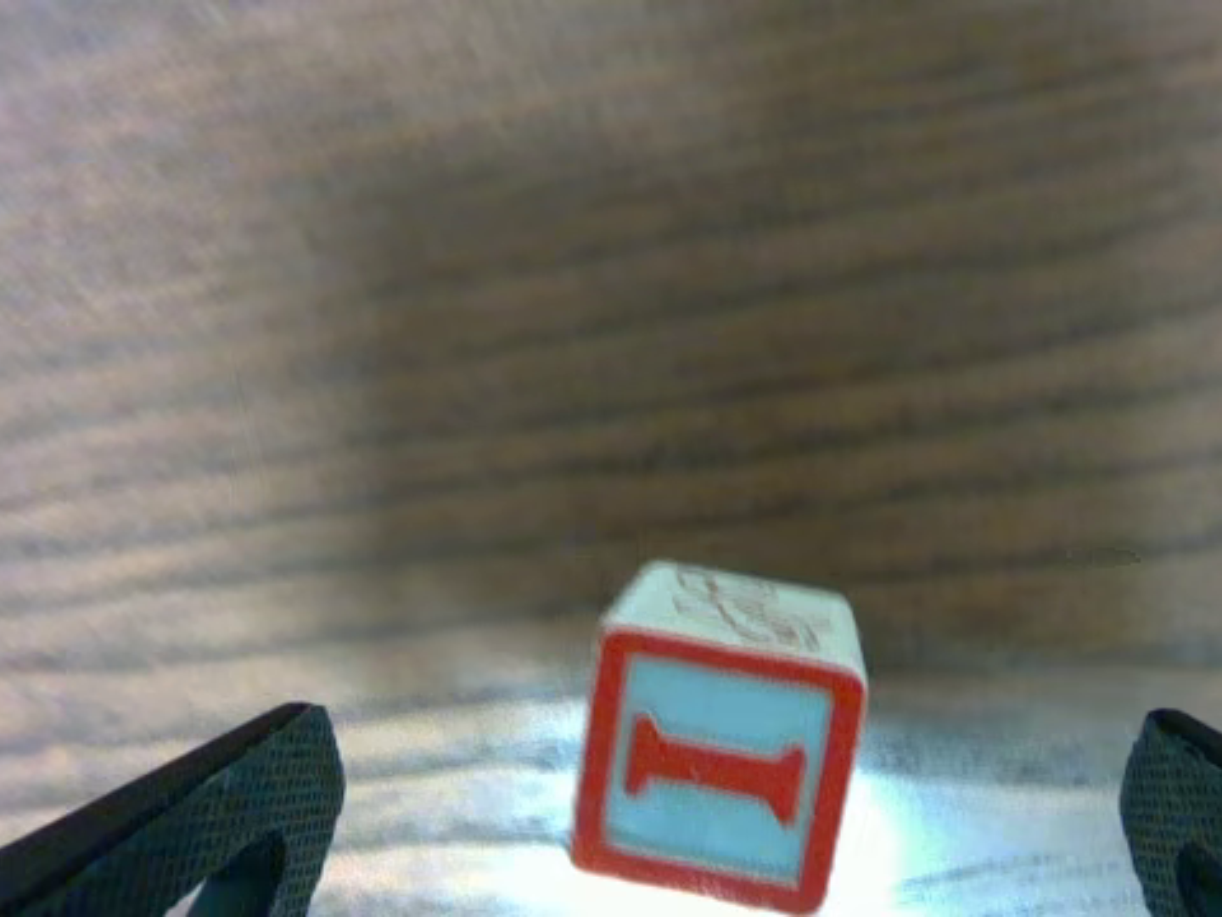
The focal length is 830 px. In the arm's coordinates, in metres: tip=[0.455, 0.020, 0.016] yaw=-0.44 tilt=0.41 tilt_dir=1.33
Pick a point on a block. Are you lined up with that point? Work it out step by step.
Block: at (726, 717)
Where the gripper would land: (716, 752)
Error right in the image ≈ 0.002 m
Error up in the image ≈ 0.007 m
Image right, in the arm's axes = (cos(yaw), sin(yaw)) = (cos(-0.44), sin(-0.44)) = (0.905, -0.426)
Image up, in the arm's axes = (-sin(yaw), cos(yaw)) = (0.426, 0.905)
Move = error right · image right + error up · image up = 0.002 · (0.905, -0.426) + 0.007 · (0.426, 0.905) = (0.005, 0.005) m
Target = tip + move = (0.455, 0.020) + (0.005, 0.005) = (0.460, 0.025) m
Length of the move = √(0.005² + 0.005²) = 0.007 m
Lined up (within 0.02 m)? 0.007 < 0.02, so yes
